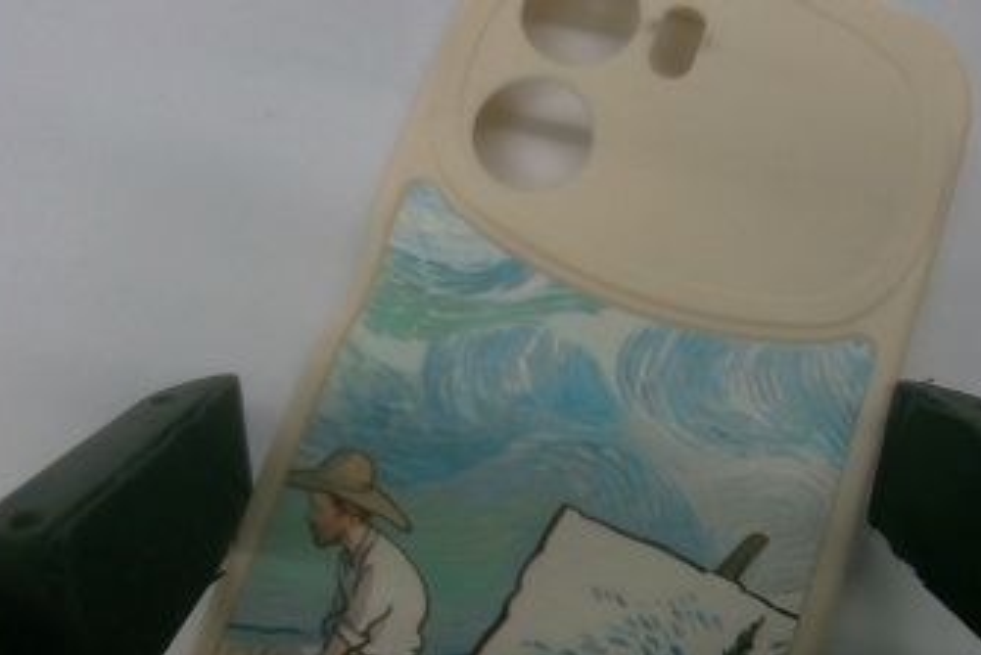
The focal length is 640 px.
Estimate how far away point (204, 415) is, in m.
0.077
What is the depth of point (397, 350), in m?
0.089
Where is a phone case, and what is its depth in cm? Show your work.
Position in the image: (591, 397)
Endpoints: (356, 299), (878, 451)
Size in the image = sqrt((878 - 356)^2 + (451 - 299)^2) = 544 px
Real size ≈ 7.5 cm
Depth = focal length * real size / size in the image = 640 * 7.5 / 544 = 8.8 cm
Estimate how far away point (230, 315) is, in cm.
11.1
